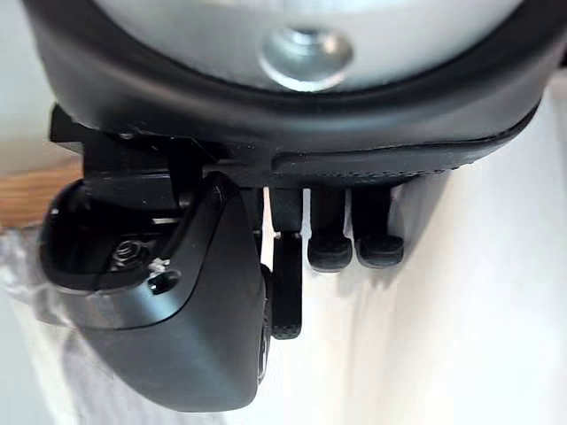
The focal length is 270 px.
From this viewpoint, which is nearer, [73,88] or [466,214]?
[73,88]

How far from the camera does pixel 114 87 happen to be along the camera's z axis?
4.4cm

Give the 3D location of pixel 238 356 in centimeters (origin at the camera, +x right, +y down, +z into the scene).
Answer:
(-1.3, 3.6, 7.0)

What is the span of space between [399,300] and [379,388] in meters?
0.055

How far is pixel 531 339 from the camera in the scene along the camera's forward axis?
9.5 cm

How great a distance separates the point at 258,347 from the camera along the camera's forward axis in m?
0.079

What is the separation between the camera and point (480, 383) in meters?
0.105

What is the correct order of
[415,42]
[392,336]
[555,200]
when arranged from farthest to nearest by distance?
1. [392,336]
2. [555,200]
3. [415,42]

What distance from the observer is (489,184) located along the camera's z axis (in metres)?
0.092

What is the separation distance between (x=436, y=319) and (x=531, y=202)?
0.189ft

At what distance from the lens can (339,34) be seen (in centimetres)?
4.2

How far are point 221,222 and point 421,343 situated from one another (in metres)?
0.111

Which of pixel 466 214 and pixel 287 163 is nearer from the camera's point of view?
pixel 287 163

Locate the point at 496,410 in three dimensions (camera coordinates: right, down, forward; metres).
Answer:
(0.081, 0.076, 0.103)

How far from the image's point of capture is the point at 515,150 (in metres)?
0.086

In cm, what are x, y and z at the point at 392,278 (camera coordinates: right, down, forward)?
(5.1, 3.0, 13.0)

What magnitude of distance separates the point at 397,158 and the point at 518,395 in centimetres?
10.7

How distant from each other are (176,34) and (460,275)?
117 mm

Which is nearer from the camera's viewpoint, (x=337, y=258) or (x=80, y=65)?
(x=80, y=65)

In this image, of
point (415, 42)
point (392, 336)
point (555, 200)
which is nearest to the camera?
point (415, 42)

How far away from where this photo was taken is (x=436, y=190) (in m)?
0.104

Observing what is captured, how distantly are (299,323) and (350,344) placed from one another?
63mm

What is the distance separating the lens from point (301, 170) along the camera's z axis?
0.217ft
